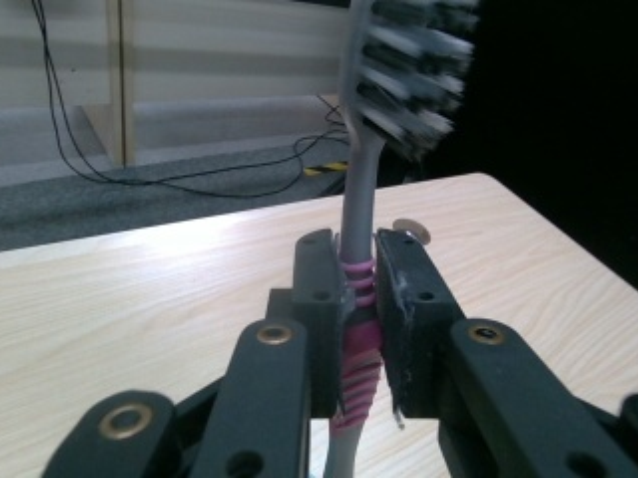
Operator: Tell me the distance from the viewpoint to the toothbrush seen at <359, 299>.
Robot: 0.095 meters
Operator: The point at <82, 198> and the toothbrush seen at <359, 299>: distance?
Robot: 1.450 meters
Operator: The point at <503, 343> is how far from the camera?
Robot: 0.070 meters
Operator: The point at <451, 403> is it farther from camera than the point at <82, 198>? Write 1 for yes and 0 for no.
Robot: 0
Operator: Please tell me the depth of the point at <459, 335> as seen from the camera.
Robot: 0.072 meters
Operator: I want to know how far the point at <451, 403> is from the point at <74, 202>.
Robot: 1.460 meters
